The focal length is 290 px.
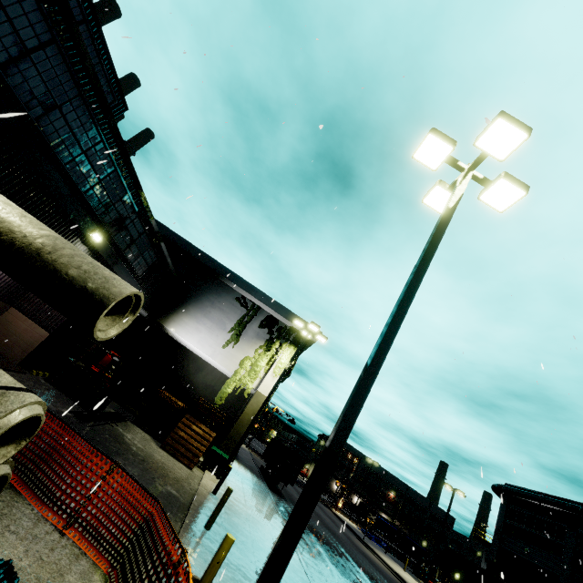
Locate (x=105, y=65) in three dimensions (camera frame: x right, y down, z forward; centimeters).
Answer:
(-685, -832, 1072)

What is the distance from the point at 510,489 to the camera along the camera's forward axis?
35.2 m

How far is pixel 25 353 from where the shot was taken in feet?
37.8

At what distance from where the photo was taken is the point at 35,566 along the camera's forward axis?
4.20 meters

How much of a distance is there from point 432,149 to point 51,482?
10101 mm

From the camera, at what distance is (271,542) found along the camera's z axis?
38.0 feet

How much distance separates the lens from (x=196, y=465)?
623 inches

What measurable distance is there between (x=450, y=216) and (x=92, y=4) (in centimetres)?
1273

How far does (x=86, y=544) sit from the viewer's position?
5.05 metres

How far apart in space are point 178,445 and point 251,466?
17767 mm

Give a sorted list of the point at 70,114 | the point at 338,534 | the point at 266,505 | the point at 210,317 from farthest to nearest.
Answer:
the point at 338,534 > the point at 210,317 > the point at 266,505 > the point at 70,114

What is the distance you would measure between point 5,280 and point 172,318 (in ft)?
32.0

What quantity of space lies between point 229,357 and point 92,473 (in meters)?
14.5

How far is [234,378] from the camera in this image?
19.4 meters

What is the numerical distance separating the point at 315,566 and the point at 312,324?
11.7 metres

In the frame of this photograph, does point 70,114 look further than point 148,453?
No

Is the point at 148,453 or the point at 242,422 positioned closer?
the point at 148,453

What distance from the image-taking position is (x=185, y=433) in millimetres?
15219

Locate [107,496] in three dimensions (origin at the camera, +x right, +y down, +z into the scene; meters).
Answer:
(-3.36, 3.76, 5.34)

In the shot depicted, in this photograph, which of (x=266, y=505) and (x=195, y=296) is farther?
(x=195, y=296)

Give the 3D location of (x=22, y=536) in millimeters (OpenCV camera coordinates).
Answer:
(-4174, 3792, 4520)

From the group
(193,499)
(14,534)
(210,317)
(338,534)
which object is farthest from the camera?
(338,534)

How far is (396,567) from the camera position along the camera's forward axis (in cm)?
3073
